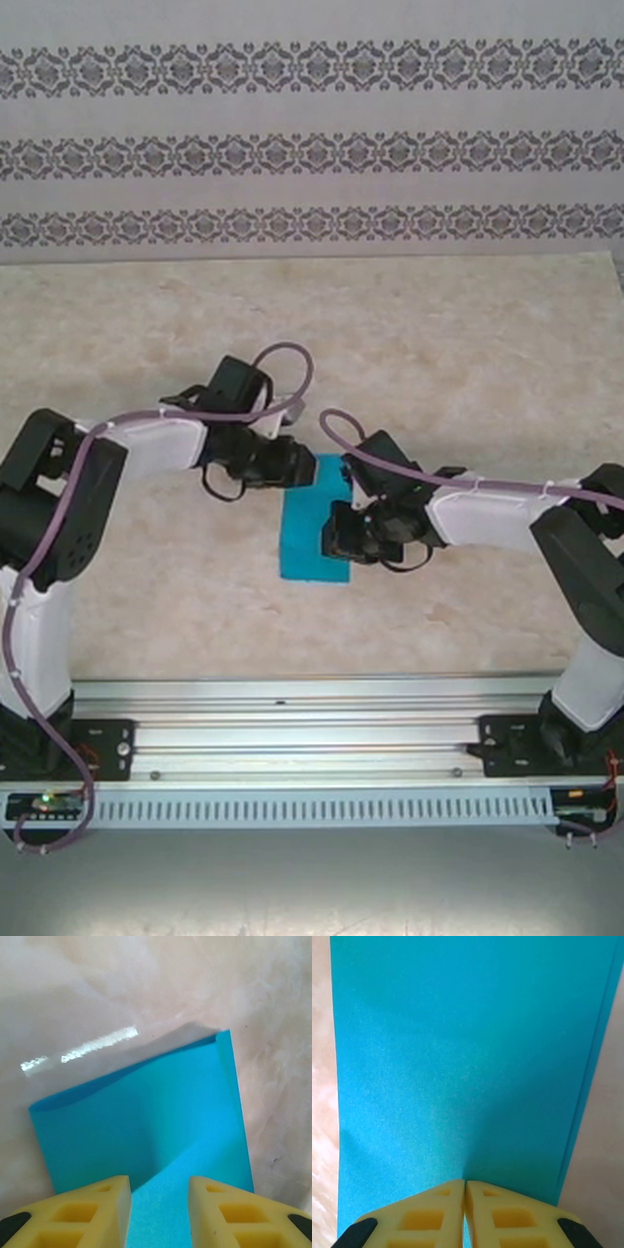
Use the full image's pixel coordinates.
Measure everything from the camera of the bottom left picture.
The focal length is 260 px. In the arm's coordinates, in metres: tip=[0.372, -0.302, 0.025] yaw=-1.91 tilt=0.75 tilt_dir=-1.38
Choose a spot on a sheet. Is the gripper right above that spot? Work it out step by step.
Sheet: pixel (148, 1111)
Going straight down, the gripper lands at: (146, 1180)
Error right in the image ≈ 0.000 m
Error up in the image ≈ 0.027 m
Image right, in the arm's axes = (cos(yaw), sin(yaw)) = (cos(-1.91), sin(-1.91)) = (-0.333, -0.943)
Image up, in the arm's axes = (-sin(yaw), cos(yaw)) = (0.943, -0.333)
Move = error right · image right + error up · image up = 0.000 · (-0.333, -0.943) + 0.027 · (0.943, -0.333) = (0.025, -0.009) m
New position = tip + move = (0.372, -0.302) + (0.025, -0.009) = (0.397, -0.311) m
Distance to move = √(0.025² + (-0.009)²) = 0.027 m
Lined up (within 0.02 m)? 0.027 ≥ 0.02, so no
